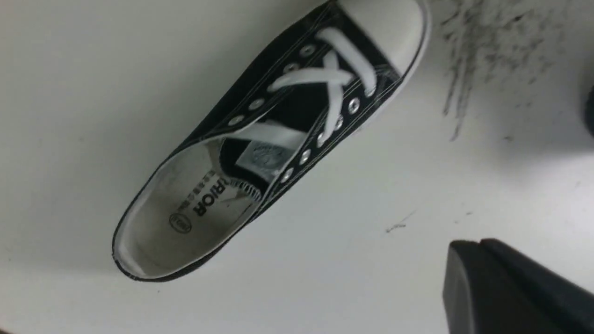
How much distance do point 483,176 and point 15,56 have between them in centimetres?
37.5

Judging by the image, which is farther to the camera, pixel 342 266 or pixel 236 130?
pixel 342 266

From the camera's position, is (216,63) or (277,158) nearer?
(277,158)

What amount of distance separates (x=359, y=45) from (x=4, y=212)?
0.28 meters

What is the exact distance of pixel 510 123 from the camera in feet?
1.17

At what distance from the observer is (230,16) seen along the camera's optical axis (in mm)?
332

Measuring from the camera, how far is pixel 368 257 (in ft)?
1.11

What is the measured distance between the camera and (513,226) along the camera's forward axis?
354 mm

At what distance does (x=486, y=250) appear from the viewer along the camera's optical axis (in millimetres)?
110

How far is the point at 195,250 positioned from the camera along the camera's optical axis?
307 mm

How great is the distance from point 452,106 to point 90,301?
32.1cm

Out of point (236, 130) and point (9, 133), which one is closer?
point (236, 130)

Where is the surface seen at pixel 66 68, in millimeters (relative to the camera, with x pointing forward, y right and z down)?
(318, -171, -74)

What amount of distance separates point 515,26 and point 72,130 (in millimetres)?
365

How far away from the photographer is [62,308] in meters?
0.31

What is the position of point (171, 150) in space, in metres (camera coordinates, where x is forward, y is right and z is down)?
(0.326, -0.096, -0.012)

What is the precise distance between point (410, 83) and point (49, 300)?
1.062 ft

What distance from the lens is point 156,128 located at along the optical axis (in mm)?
325

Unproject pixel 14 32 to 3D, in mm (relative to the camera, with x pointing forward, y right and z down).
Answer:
(313, -208, -99)

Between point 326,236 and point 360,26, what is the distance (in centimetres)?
15.9

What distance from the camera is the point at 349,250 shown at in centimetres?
33.8
